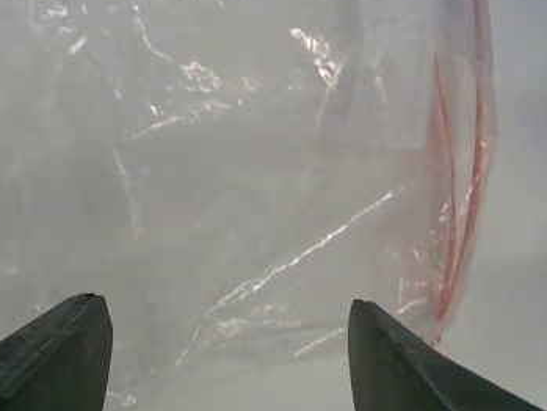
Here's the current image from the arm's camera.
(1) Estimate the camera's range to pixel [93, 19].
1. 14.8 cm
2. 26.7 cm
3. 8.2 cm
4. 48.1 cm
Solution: 2
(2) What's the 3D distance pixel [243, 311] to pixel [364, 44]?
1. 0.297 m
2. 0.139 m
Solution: 2
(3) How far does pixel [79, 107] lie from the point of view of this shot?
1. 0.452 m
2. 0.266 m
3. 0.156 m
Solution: 2
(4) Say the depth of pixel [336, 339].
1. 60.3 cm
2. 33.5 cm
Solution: 2
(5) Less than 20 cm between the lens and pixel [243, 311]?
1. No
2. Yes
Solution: 1
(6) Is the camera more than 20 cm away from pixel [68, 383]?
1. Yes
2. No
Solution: 2
